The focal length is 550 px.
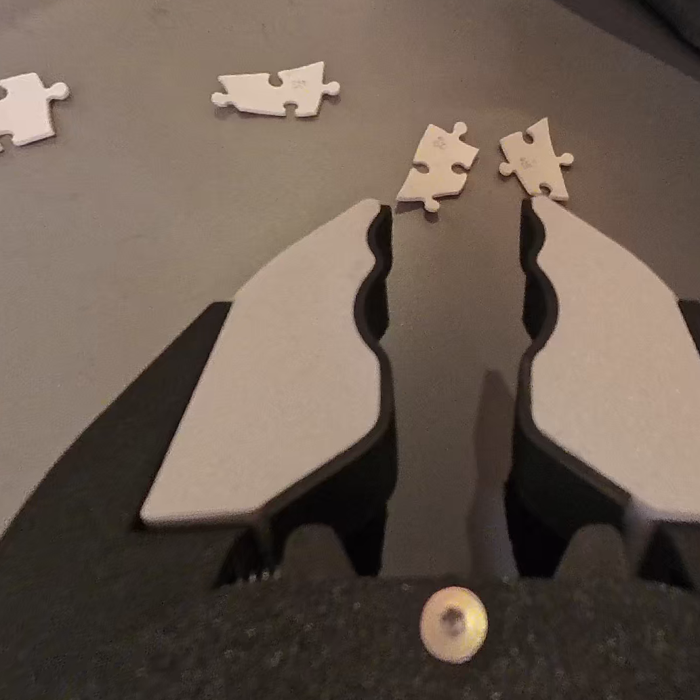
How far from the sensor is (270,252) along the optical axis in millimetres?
190

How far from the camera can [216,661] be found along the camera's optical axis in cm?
5.6

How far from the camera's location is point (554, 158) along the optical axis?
204mm

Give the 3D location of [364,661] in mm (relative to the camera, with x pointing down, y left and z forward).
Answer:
(25, -3, 54)

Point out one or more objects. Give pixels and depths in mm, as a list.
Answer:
- grey table (164, 270): 187 mm

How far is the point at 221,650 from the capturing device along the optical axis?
5.7 cm

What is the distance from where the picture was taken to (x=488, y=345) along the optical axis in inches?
7.25

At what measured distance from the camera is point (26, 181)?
0.193m

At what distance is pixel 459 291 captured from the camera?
189 millimetres

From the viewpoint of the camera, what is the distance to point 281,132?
20.3 cm
